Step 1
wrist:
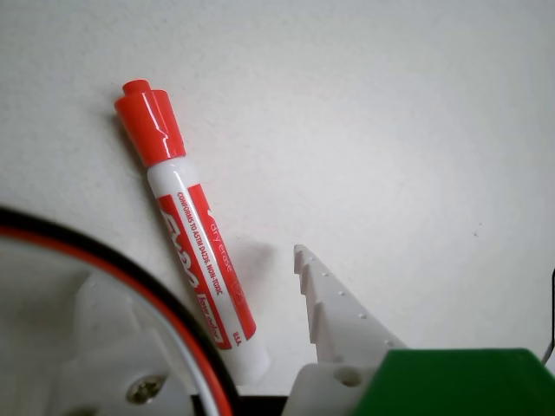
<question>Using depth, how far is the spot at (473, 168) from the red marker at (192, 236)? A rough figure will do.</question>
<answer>20 cm</answer>
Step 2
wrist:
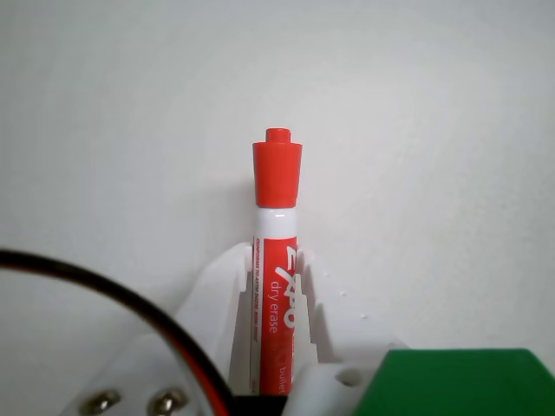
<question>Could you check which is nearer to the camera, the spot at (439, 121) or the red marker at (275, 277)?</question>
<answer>the red marker at (275, 277)</answer>
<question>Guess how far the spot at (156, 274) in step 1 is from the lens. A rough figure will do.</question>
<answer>14 cm</answer>
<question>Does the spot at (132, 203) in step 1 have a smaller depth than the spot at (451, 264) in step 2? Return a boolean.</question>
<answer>true</answer>
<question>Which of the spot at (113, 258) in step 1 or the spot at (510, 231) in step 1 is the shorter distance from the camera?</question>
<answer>the spot at (113, 258) in step 1</answer>
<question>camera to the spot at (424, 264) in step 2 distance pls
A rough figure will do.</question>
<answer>17 cm</answer>
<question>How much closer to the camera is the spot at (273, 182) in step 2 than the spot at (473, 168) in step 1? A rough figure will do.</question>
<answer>8 cm</answer>
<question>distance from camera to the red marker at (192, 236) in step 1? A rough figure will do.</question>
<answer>13 cm</answer>
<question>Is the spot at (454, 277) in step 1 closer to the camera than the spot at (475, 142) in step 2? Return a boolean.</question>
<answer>false</answer>
